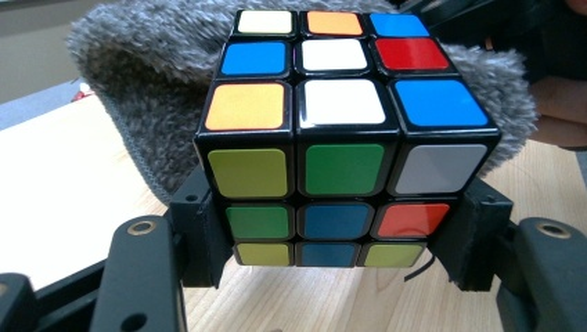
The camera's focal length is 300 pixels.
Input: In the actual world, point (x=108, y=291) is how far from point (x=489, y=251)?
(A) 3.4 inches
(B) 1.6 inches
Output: (A)
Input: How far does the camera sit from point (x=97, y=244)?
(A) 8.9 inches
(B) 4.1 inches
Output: (A)
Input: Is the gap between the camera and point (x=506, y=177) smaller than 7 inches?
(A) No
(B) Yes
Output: (A)
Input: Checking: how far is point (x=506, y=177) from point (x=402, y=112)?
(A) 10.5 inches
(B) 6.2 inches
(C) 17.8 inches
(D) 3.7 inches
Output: (A)
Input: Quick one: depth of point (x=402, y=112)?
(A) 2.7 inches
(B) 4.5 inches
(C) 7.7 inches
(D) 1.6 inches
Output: (A)
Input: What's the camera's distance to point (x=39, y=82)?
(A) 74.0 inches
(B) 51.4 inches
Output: (B)
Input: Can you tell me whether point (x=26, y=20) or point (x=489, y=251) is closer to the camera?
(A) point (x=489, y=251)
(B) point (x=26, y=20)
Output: (A)
